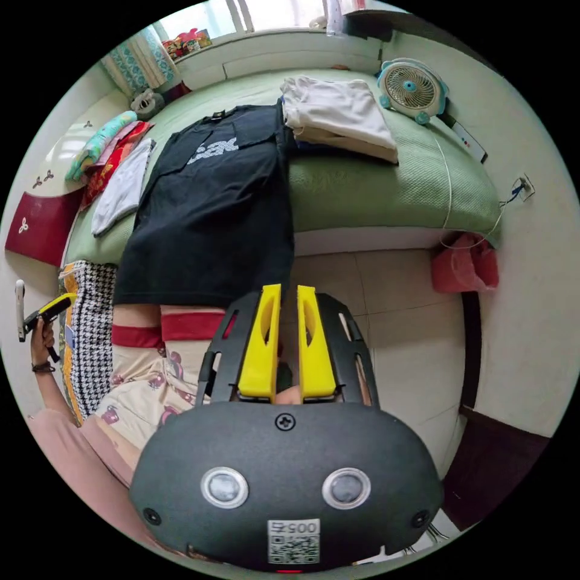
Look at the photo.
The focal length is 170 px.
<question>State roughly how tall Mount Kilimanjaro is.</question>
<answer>Mount Kilimanjaro is about 5,895 metres tall.</answer>
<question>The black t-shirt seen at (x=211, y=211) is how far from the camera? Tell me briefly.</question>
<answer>I'd say 32.4 centimetres.</answer>
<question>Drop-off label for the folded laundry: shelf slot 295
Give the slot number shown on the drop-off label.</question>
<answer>Slot 295</answer>
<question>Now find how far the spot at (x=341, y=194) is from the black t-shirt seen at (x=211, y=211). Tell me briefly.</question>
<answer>Approximately 30.3 centimetres.</answer>
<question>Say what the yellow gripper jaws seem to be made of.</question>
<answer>They seem to be made of rigid plastic.</answer>
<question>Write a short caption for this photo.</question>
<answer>A person with a hand-held gripper sits beside a bed where clothes are laid out.</answer>
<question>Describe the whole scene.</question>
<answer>A fisheye view shows a bedroom with a green-covered bed, on which a dark shirt is spread out near piles of folded clothes. A small fan stands on the far side of the bed, and a pink bin sits on the tiled floor. A black gripper with yellow jaws fills the lower part of the view.</answer>
